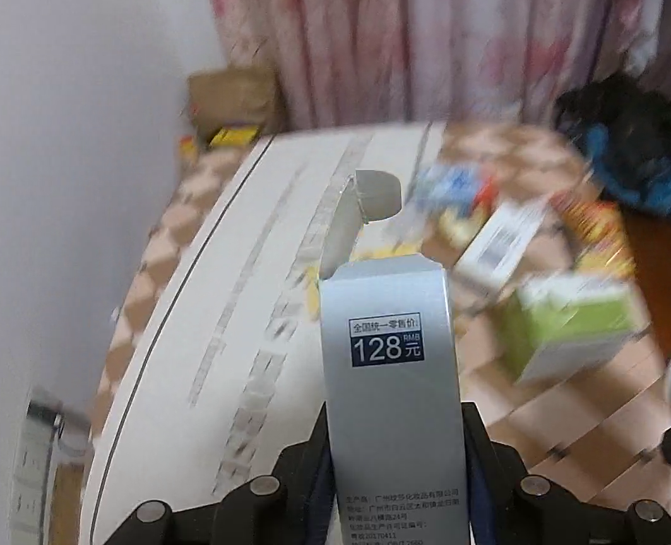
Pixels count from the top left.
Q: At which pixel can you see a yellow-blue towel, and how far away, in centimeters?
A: Not in frame
Q: please estimate depth for the point at (333, 381)
Use centimeters. Round it.
A: 9
Q: Give the pixel coordinates of a silver carton.
A: (395, 426)
